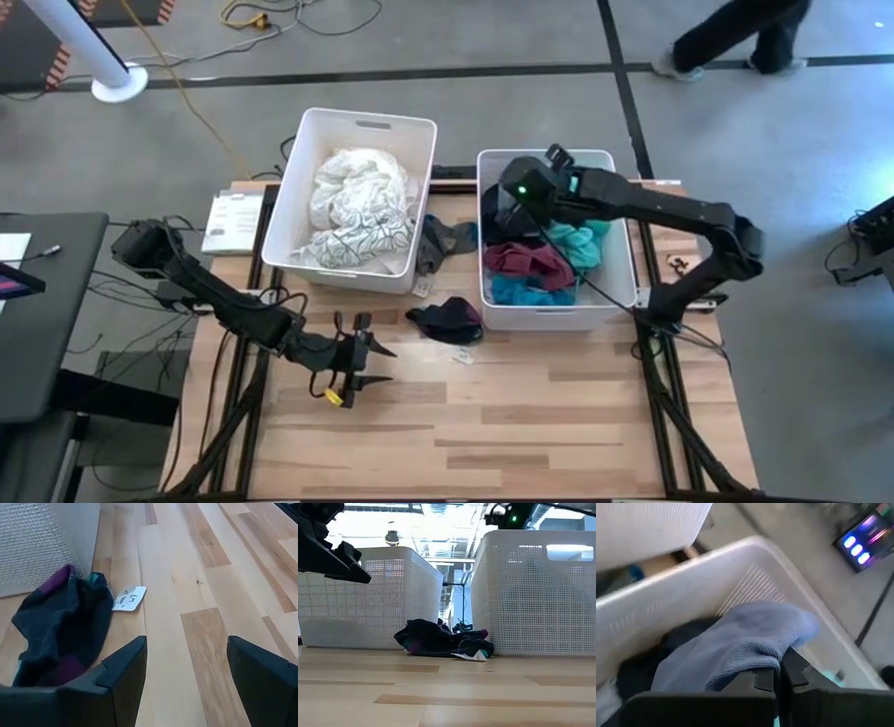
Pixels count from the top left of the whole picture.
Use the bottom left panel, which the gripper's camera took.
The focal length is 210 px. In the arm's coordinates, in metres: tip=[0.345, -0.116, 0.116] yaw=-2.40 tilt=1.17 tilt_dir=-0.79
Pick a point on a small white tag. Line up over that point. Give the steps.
Small white tag: at (129, 597)
Going straight down, the gripper lands at: (189, 721)
Gap right in the image: about -0.067 m
Gap up in the image: about 0.149 m
Image right, in the arm's axes = (cos(yaw), sin(yaw)) = (cos(-2.40), sin(-2.40)) = (-0.737, -0.675)
Image up, in the arm's axes = (-sin(yaw), cos(yaw)) = (0.675, -0.737)
Move = gap right * image right + gap up * image up = -0.067 * (-0.737, -0.675) + 0.149 * (0.675, -0.737) = (0.150, -0.065) m
Target = tip + move = (0.345, -0.116) + (0.150, -0.065) = (0.495, -0.181) m
Distance to move = sqrt(0.150^2 + (-0.065)^2) = 0.163 m
Lined up already (within 0.02 m)? 0.163 >= 0.02, so no
